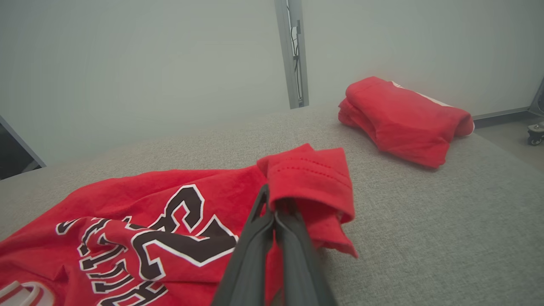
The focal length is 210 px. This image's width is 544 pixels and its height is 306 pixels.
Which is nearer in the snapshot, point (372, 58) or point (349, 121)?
point (349, 121)

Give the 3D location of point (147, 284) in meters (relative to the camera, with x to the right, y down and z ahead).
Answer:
(-0.092, 0.086, 0.155)

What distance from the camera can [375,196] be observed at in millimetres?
202

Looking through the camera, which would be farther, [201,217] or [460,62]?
[460,62]

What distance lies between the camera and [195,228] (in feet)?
0.56

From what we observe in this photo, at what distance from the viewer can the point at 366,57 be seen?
657 millimetres

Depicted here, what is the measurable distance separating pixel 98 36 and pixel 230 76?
36.8 cm

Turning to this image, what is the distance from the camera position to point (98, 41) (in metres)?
0.57

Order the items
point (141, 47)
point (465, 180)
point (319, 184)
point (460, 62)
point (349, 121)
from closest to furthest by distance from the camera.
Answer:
point (319, 184) < point (465, 180) < point (349, 121) < point (141, 47) < point (460, 62)

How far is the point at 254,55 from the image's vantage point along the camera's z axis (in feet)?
2.05

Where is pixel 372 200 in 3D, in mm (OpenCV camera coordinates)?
(96, 29, 199)

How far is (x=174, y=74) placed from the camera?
2.084ft

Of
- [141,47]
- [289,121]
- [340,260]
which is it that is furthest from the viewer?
[141,47]

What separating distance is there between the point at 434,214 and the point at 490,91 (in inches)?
37.66

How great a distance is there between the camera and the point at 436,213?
180 mm

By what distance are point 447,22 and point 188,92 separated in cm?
83.0

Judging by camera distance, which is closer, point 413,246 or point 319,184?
point 319,184

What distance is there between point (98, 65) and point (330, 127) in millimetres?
697

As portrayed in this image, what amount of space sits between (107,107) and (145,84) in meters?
0.16

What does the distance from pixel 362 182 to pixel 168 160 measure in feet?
0.91

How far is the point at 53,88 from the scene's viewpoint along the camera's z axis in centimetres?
62.3

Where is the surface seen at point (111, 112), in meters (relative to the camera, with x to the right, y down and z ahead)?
(-0.521, -0.189, 0.683)

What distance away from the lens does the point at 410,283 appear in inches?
5.65
